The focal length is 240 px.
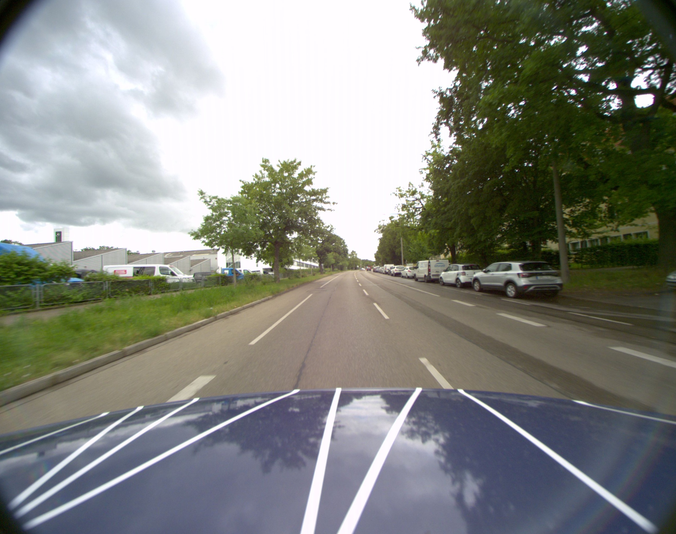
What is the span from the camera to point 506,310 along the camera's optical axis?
27.8ft

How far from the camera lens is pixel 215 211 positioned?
486 inches

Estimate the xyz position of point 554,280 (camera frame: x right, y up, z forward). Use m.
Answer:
(8.40, -0.44, 9.27)

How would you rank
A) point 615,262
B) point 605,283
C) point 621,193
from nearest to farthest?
point 621,193, point 605,283, point 615,262

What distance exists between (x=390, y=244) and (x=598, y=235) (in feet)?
138

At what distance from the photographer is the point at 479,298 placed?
11452mm

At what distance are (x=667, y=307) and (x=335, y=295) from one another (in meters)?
12.7

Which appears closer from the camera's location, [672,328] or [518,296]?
[672,328]

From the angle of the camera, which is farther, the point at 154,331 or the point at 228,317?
the point at 228,317

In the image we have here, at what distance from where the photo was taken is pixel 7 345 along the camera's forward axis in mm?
4743

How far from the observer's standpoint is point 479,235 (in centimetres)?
1762

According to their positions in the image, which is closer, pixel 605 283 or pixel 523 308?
pixel 523 308

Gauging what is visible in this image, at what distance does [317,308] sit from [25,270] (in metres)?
10.7

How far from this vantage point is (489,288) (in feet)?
37.3

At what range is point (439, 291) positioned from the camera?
15268 mm

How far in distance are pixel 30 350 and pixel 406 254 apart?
54.7 m

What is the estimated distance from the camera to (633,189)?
940 centimetres

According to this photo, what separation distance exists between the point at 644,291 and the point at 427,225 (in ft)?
54.0

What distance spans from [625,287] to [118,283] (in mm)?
22876

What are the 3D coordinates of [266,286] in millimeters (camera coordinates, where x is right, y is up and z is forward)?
(-5341, -1249, 17359)

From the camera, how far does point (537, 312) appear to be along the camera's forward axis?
309 inches

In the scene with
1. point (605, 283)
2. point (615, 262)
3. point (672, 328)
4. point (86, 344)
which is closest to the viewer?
point (86, 344)

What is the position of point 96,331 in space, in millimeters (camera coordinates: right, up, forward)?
(-5698, -1436, 5559)
